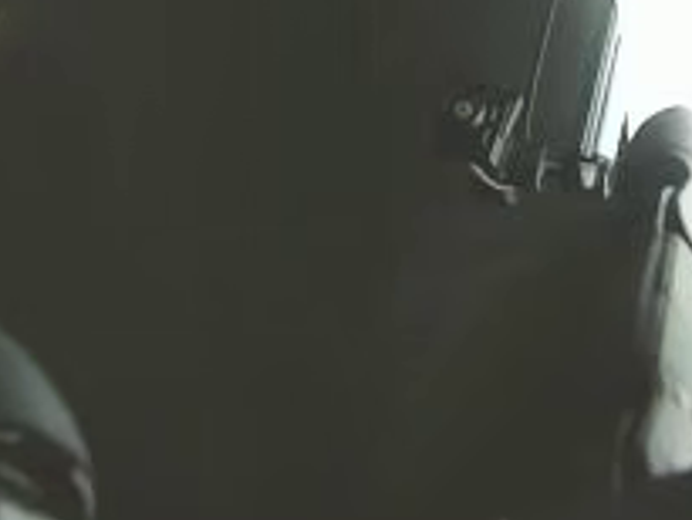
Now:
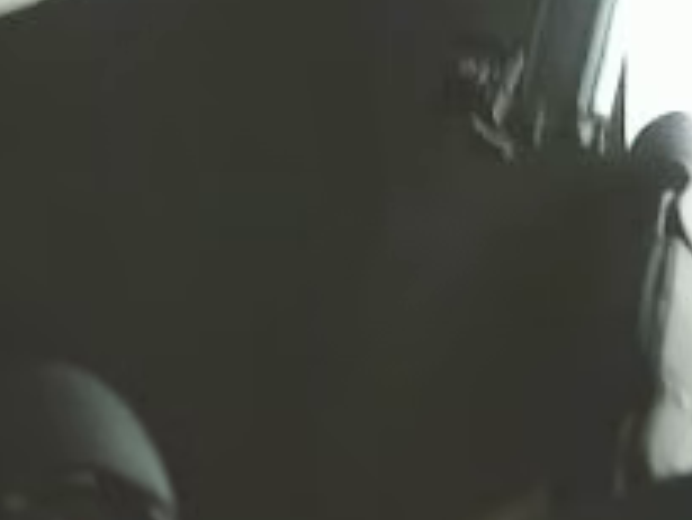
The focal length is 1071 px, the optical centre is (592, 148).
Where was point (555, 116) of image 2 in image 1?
[557, 158]
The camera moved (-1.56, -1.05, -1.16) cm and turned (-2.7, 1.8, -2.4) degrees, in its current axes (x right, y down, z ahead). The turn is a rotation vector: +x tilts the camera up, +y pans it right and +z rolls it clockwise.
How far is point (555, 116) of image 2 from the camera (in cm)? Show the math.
In image 1: (557, 158)
Lens distortion: small
Without the rotation = (557, 158) rotated by (2.7, -1.8, 2.4) degrees = (524, 105)
Disparity in x = 524 - 555 = -31 px
Pixels from centre = 524 - 592 = -68 px
Depth = (focal length * move right - pixels from centre * move ahead) / disparity = (1071 * (-1.56) - (-68) * (-1.16)) / (-31) = (-1670.76 - 78.88) / (-31) = -1749.64 / (-31) = 56.4 cm
